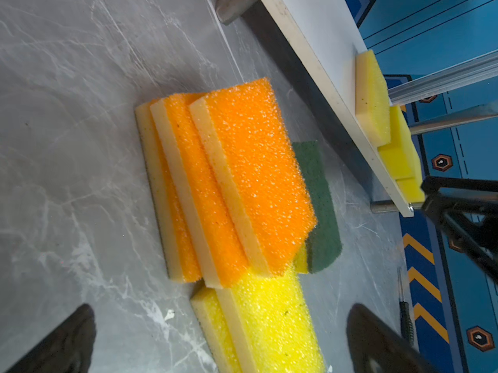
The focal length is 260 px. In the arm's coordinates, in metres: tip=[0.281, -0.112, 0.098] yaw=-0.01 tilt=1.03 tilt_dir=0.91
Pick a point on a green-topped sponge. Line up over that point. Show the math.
Green-topped sponge: pixel (315, 257)
Spot straight below the gripper: (112, 297)
Gap right in the picture: about 0.159 m
Gap up in the picture: about 0.019 m
Picture right, in the arm's axes = (cos(yaw), sin(yaw)) = (cos(-0.01), sin(-0.01)) = (1.000, -0.010)
Picture up, in the arm's axes = (-sin(yaw), cos(yaw)) = (0.010, 1.000)
Move = gap right * picture right + gap up * picture up = 0.159 * (1.000, -0.010) + 0.019 * (0.010, 1.000) = (0.159, 0.017) m
Goal = tip + move = (0.281, -0.112) + (0.159, 0.017) = (0.440, -0.095) m
Length of the move = sqrt(0.159^2 + 0.017^2) = 0.160 m
Lined up before moving (within 0.02 m)? 0.160 >= 0.02, so no
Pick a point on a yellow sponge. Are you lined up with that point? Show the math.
Yellow sponge: pixel (373, 98)
Spot straight below the gripper: (112, 297)
Gap right in the picture: about 0.275 m
Gap up in the picture: about 0.199 m
Picture right, in the arm's axes = (cos(yaw), sin(yaw)) = (cos(-0.01), sin(-0.01)) = (1.000, -0.010)
Picture up, in the arm's axes = (-sin(yaw), cos(yaw)) = (0.010, 1.000)
Move = gap right * picture right + gap up * picture up = 0.275 * (1.000, -0.010) + 0.199 * (0.010, 1.000) = (0.277, 0.196) m
Goal = tip + move = (0.281, -0.112) + (0.277, 0.196) = (0.558, 0.084) m
Length of the move = sqrt(0.277^2 + 0.196^2) = 0.339 m
Lined up (within 0.02 m)? 0.339 >= 0.02, so no
